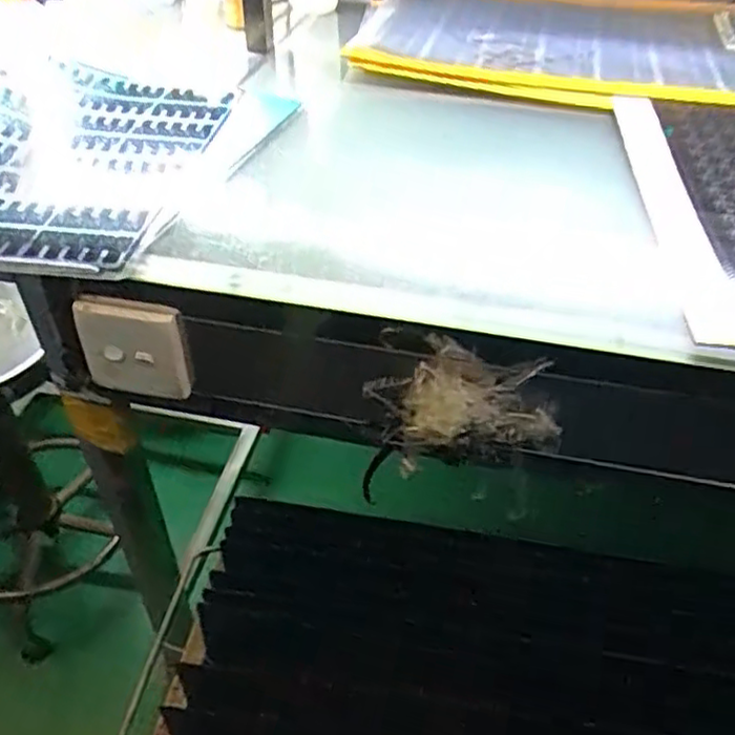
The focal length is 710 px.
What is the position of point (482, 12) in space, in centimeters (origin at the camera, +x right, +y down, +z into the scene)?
(18.8, -58.1, 115.4)

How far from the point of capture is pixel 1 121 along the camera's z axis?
74.6cm

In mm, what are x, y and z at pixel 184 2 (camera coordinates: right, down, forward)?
(-312, -622, 1204)

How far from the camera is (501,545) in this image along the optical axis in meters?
0.55

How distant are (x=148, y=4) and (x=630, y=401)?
115.1 cm

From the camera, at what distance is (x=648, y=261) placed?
87.3cm

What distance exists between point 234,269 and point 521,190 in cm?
46.6

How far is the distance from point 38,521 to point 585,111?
110.0cm

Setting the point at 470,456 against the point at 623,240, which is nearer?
the point at 470,456

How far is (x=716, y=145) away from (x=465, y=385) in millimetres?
425

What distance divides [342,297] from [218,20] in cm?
80.9

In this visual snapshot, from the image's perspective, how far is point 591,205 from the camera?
84.4 centimetres

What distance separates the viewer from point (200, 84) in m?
1.25

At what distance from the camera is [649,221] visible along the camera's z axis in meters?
0.82

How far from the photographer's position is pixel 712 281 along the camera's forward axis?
0.86 meters

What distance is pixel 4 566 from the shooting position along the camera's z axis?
124.1cm

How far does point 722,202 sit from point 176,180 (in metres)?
0.97

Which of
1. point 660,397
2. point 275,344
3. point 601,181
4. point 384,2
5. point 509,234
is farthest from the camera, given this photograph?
point 384,2

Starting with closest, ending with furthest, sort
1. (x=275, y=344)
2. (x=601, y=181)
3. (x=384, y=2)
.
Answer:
(x=275, y=344) → (x=601, y=181) → (x=384, y=2)

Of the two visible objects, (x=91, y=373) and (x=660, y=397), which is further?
(x=91, y=373)

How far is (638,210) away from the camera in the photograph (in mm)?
817

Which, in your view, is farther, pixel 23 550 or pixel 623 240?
pixel 23 550

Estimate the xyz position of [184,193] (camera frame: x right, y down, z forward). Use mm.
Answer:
(-343, -326, 1324)
